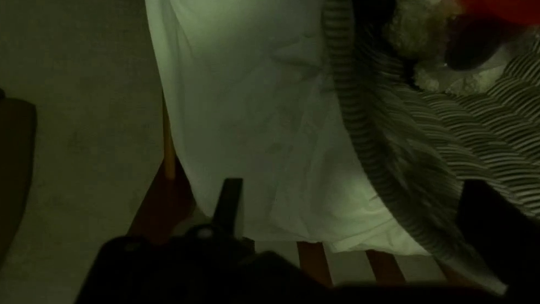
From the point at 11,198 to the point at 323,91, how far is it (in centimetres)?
114.7

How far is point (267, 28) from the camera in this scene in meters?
0.401

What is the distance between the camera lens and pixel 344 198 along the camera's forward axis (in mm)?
416

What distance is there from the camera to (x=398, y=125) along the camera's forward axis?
0.996ft

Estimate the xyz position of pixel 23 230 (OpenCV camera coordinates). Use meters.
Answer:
(-0.819, 0.260, 1.346)

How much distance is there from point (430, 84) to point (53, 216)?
1.312m

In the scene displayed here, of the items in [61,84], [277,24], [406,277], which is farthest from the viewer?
[61,84]

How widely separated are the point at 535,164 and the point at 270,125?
0.233 meters

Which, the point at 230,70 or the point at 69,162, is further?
the point at 69,162

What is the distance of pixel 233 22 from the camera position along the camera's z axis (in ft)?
1.324

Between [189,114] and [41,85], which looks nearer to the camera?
[189,114]

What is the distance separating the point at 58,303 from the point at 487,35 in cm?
152.2

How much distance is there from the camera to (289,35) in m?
0.402

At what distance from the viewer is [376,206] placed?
432mm

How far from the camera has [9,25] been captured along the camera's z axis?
3.520ft

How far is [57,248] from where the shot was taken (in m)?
1.382

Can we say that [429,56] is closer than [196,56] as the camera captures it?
Yes

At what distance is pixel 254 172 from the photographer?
1.452 ft

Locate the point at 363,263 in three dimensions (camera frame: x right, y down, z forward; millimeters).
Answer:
(128, 153, 549)

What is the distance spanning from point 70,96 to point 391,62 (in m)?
1.020

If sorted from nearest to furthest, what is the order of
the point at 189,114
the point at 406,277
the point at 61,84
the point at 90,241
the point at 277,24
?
1. the point at 277,24
2. the point at 189,114
3. the point at 406,277
4. the point at 61,84
5. the point at 90,241

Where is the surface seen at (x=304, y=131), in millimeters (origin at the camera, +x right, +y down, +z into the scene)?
(35, -20, 403)

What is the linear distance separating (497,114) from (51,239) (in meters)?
1.421
